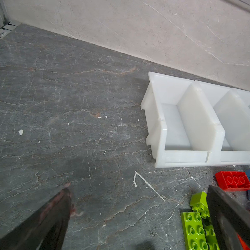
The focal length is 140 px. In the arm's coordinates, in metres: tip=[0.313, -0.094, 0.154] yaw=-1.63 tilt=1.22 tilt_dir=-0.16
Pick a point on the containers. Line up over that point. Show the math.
Containers: pixel (185, 160)
Going straight down, the gripper lands at: (111, 229)
Gap right in the picture ≈ 0.116 m
Gap up in the picture ≈ 0.092 m
Picture right, in the arm's axes = (cos(yaw), sin(yaw)) = (cos(-1.63), sin(-1.63)) = (-0.059, -0.998)
Picture up, in the arm's axes = (-sin(yaw), cos(yaw)) = (0.998, -0.059)
Move = gap right × picture right + gap up × picture up = 0.116 × (-0.059, -0.998) + 0.092 × (0.998, -0.059) = (0.085, -0.121) m
Target = tip + move = (0.313, -0.094) + (0.085, -0.121) = (0.398, -0.215) m
Length of the move = √(0.085² + (-0.121)²) = 0.148 m
Lined up already (within 0.02 m)? 0.148 ≥ 0.02, so no
